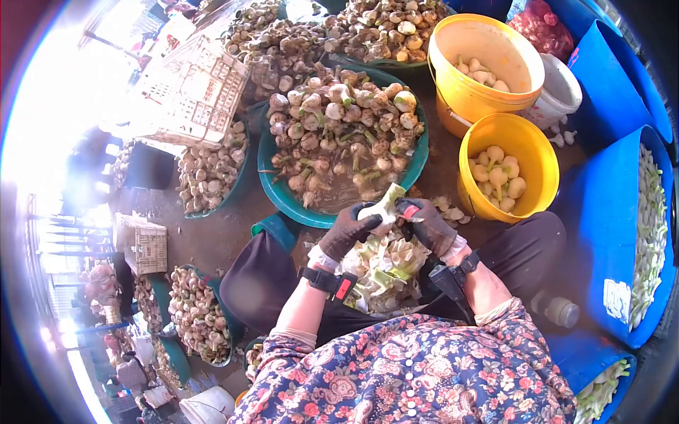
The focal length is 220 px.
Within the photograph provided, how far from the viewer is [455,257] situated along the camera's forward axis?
0.34 metres

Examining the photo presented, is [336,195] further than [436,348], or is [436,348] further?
[336,195]

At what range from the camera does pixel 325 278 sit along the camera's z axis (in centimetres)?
37.7

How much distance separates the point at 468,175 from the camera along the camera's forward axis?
1.411 feet

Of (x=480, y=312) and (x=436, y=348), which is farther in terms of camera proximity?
(x=480, y=312)

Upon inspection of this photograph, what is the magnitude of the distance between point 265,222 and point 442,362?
1.855ft

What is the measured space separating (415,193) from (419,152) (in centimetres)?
15.4

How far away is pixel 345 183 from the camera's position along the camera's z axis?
26.01 inches

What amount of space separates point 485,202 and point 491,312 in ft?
0.77

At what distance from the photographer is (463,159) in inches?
17.33

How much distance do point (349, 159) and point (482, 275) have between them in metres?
0.51

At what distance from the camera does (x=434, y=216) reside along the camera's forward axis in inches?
14.02

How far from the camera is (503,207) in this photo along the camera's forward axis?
56.8 cm

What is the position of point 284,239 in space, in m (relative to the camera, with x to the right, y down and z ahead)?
(-0.201, 0.060, 0.594)

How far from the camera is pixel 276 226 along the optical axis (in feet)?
1.98

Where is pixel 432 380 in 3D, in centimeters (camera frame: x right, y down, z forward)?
(7.8, 16.5, 16.6)

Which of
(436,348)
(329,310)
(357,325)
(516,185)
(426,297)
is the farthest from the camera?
(426,297)

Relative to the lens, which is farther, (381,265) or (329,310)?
(381,265)

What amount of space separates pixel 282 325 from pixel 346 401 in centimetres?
20.2

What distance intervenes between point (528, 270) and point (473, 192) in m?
0.21

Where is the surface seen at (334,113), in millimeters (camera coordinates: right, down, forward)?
(-56, -288, 550)

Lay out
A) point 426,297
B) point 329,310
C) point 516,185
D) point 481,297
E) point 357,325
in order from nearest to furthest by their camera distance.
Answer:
point 481,297, point 329,310, point 357,325, point 516,185, point 426,297

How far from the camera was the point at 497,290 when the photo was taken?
0.30 meters
